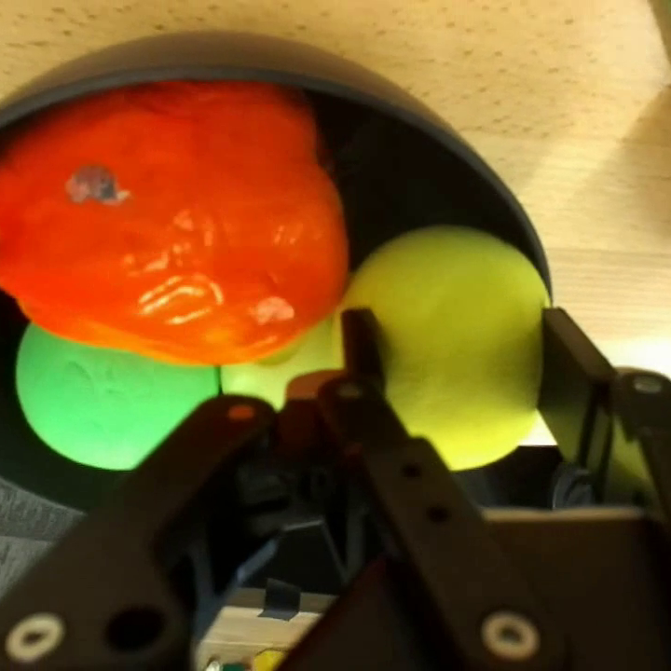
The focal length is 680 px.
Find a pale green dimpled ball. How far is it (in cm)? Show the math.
Location: (453, 292)
Endpoints: (412, 231), (517, 445)
Apparent span = sqrt((517 - 412)^2 + (445 - 231)^2) = 238 px
Actual span: about 5.7 cm
Depth = focal length * actual span / apparent span = 680 * 5.7 / 238 = 16.3 cm
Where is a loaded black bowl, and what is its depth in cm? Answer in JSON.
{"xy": [416, 183], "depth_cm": 20.8}
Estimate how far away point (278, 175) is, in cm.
14.8
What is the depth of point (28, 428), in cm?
21.3
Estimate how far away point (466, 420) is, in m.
0.156
